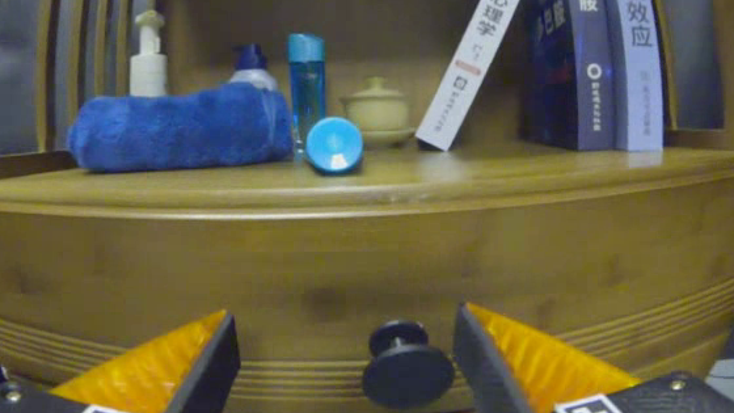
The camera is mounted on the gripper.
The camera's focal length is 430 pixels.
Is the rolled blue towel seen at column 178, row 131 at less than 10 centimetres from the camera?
No
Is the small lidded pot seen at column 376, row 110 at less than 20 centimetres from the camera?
No
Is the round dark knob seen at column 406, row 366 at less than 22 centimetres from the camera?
Yes
